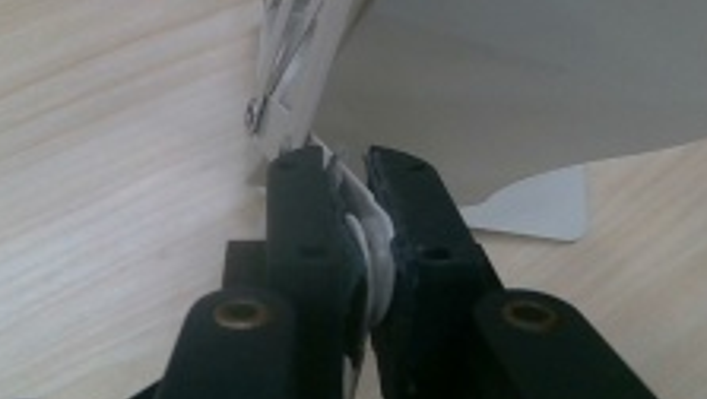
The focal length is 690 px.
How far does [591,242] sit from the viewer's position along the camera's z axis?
287mm

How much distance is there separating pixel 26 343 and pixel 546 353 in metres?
0.204

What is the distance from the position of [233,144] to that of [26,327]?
99mm

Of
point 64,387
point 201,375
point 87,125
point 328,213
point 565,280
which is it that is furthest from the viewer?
point 565,280

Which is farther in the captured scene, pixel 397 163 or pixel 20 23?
pixel 20 23

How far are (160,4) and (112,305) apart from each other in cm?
12.2

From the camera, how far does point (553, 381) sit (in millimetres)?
69

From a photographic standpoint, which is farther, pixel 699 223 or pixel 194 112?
pixel 699 223

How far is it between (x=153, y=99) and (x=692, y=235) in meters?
0.225

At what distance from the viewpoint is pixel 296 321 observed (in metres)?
0.076

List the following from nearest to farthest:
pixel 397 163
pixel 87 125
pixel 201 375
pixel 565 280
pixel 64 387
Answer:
pixel 201 375 → pixel 397 163 → pixel 64 387 → pixel 87 125 → pixel 565 280

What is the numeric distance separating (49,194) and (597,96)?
185 mm

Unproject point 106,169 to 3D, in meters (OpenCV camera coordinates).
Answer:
(-0.092, -0.011, 0.248)

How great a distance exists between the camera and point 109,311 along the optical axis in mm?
236

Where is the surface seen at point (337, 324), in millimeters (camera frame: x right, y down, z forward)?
(-2, 15, 84)

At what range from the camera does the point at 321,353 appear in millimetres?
84

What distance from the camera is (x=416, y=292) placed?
0.277 feet

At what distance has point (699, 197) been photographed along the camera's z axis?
0.998 feet

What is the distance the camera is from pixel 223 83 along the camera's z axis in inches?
10.51

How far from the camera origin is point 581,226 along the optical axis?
0.287 m

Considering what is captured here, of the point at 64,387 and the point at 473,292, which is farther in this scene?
the point at 64,387

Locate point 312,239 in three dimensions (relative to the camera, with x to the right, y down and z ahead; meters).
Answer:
(-0.006, 0.005, 0.089)

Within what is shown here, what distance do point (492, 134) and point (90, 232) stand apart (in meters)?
0.144
